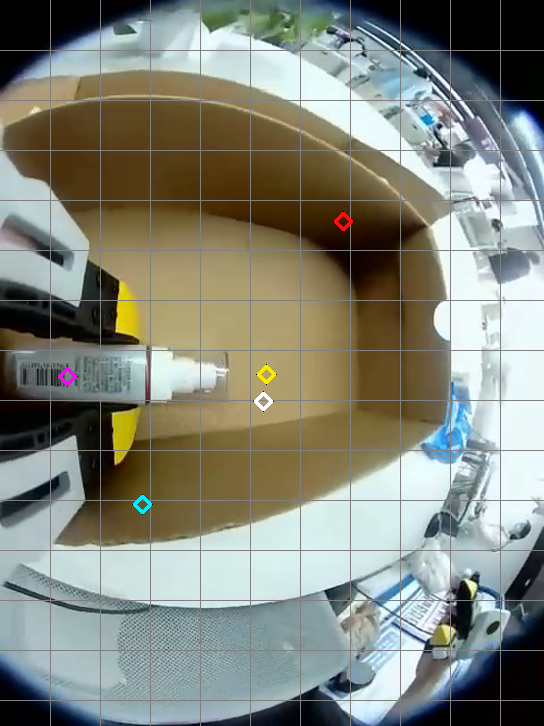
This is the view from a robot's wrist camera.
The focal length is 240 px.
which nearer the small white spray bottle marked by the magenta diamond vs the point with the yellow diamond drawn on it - The small white spray bottle marked by the magenta diamond.
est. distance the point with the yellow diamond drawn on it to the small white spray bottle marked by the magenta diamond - 0.124 meters.
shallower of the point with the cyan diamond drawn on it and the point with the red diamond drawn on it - The point with the cyan diamond drawn on it.
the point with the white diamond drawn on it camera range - 0.166 meters.
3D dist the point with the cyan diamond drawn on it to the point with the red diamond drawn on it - 0.213 meters.
